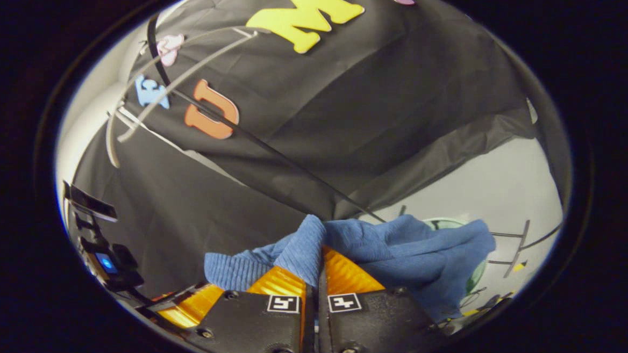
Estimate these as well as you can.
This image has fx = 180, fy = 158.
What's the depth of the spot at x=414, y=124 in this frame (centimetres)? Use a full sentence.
The z-distance from the camera to the spot at x=414, y=124 is 73.6 cm.
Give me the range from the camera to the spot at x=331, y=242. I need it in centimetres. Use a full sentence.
The camera sees the spot at x=331, y=242 at a depth of 14.9 cm.
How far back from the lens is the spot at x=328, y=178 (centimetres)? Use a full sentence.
Looking through the camera, the spot at x=328, y=178 is about 109.7 cm away.
